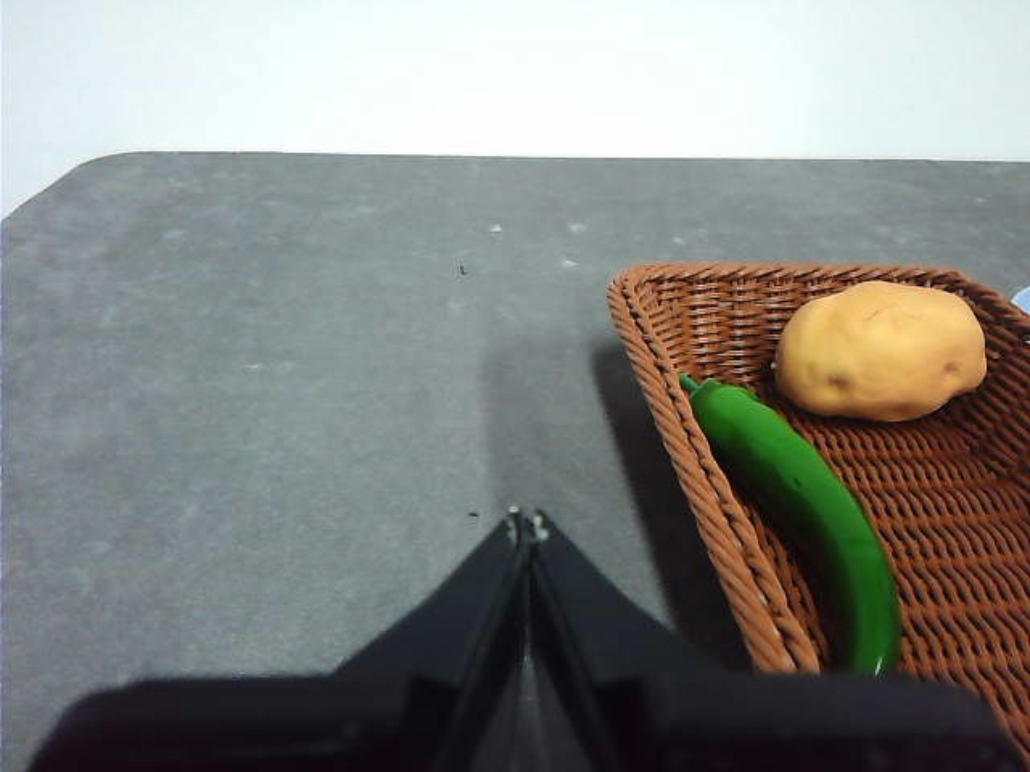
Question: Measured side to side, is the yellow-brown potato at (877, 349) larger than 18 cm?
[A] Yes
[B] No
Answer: B

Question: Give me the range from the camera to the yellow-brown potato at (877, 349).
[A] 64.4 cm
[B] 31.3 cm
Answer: B

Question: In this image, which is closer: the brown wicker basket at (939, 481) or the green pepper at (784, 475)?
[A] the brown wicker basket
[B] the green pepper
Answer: B

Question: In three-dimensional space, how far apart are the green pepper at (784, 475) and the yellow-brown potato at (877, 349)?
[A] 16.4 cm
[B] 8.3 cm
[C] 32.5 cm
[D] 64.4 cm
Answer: B

